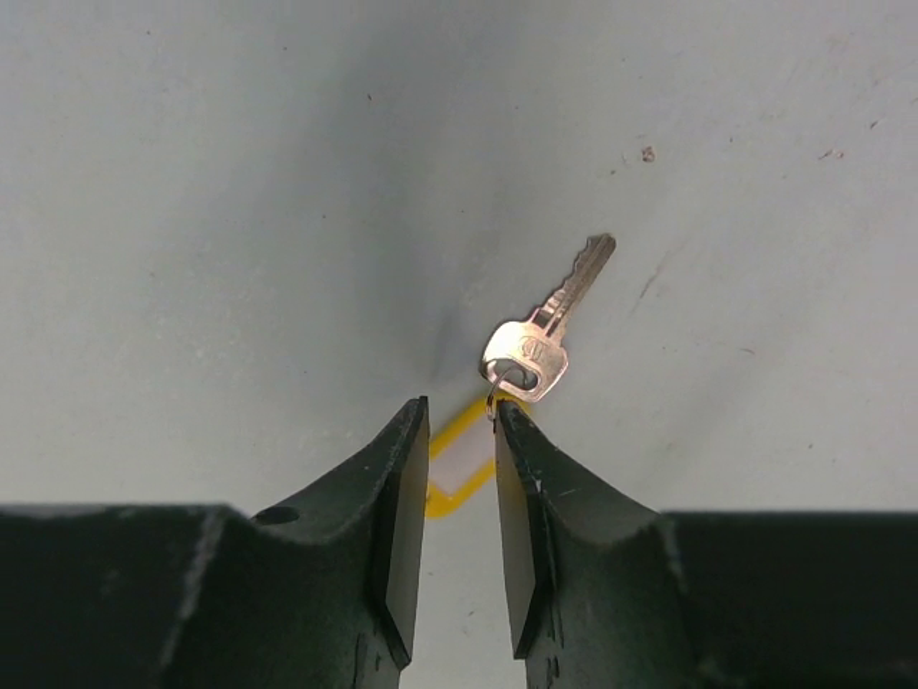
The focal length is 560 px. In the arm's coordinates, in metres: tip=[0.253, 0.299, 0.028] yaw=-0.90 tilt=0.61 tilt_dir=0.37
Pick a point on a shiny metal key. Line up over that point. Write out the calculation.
Shiny metal key: pixel (535, 350)
Where the gripper would land: (450, 388)
Error right in the image ≈ 0.025 m
Error up in the image ≈ 0.009 m
Image right, in the arm's axes = (cos(yaw), sin(yaw)) = (cos(-0.90), sin(-0.90)) = (0.622, -0.783)
Image up, in the arm's axes = (-sin(yaw), cos(yaw)) = (0.783, 0.622)
Move = error right · image right + error up · image up = 0.025 · (0.622, -0.783) + 0.009 · (0.783, 0.622) = (0.023, -0.014) m
Target = tip + move = (0.253, 0.299) + (0.023, -0.014) = (0.276, 0.285) m
Length of the move = √(0.023² + (-0.014)²) = 0.027 m
Lined up before moving (within 0.02 m)? 0.027 ≥ 0.02, so no
